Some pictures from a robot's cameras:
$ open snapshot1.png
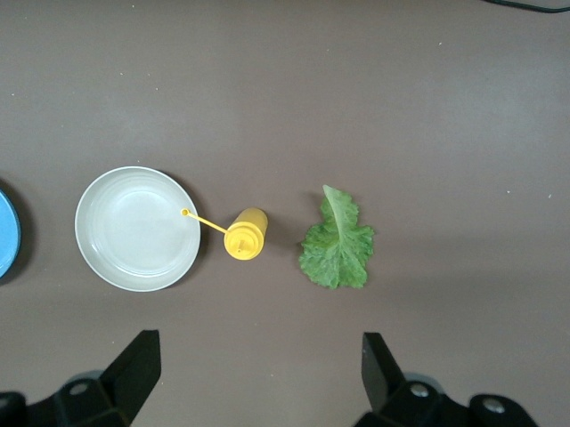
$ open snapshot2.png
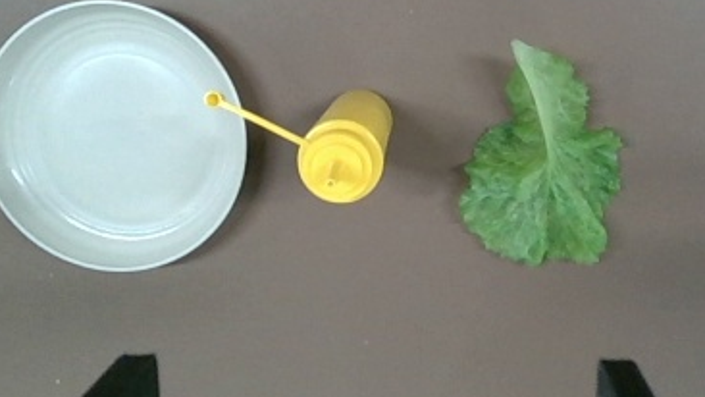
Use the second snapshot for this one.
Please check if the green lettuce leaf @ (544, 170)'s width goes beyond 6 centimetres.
Yep

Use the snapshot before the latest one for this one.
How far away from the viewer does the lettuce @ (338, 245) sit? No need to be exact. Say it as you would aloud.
Fifty-three centimetres

